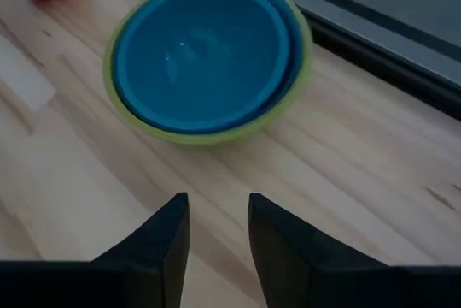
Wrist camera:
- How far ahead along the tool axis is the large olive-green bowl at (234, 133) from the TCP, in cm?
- 11.7 centimeters
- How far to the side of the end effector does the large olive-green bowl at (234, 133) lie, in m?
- right 0.023 meters
